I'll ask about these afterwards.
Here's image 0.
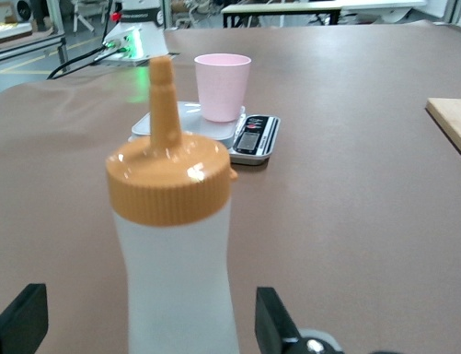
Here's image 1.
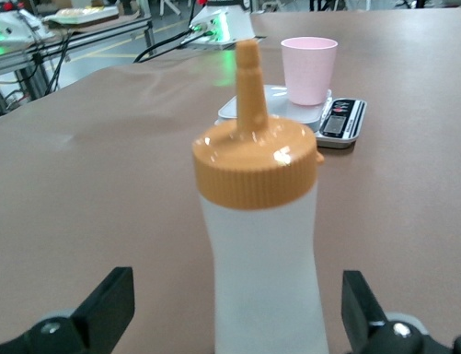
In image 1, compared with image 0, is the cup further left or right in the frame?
right
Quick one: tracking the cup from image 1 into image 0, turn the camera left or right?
left
